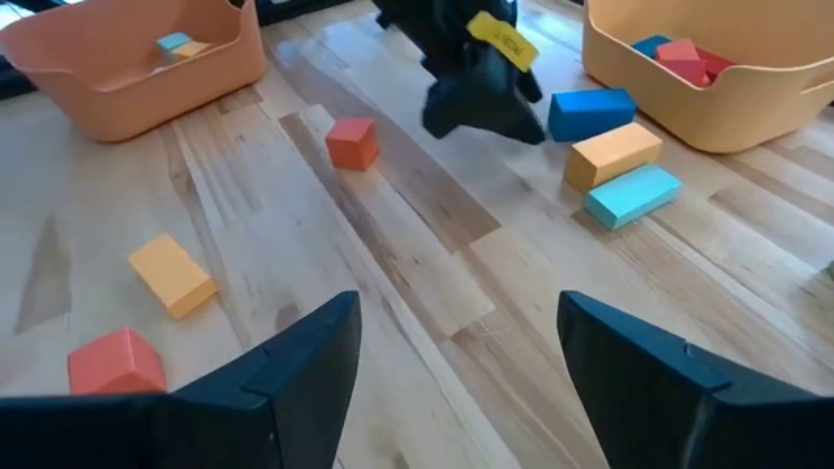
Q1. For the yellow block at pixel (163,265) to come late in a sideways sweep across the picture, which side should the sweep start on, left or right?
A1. Right.

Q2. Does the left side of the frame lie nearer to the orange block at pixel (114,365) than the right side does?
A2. Yes.

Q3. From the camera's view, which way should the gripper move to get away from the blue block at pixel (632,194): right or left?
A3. Left.

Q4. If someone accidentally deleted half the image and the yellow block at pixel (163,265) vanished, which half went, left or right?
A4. Left.

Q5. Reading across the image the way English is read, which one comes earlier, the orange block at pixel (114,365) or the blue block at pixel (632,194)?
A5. The orange block.

